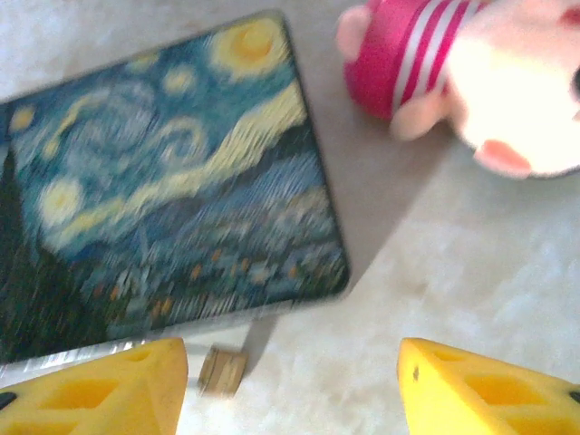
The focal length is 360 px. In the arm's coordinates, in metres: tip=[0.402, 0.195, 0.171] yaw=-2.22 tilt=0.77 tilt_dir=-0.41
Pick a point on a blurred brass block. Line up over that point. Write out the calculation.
Blurred brass block: pixel (222, 370)
Going straight down, the gripper lands at: (346, 334)
Error right in the picture ≈ -0.079 m
Error up in the picture ≈ -0.022 m
Picture right, in the arm's axes = (cos(yaw), sin(yaw)) = (cos(-2.22), sin(-2.22)) = (-0.605, -0.797)
Picture up, in the arm's axes = (-sin(yaw), cos(yaw)) = (0.797, -0.605)
Move = error right × picture right + error up × picture up = -0.079 × (-0.605, -0.797) + (-0.022) × (0.797, -0.605) = (0.030, 0.076) m
New position = tip + move = (0.402, 0.195) + (0.030, 0.076) = (0.432, 0.271) m
Distance to move = √(0.030² + 0.076²) = 0.082 m
Lined up to begin with (within 0.02 m)? 0.082 ≥ 0.02, so no
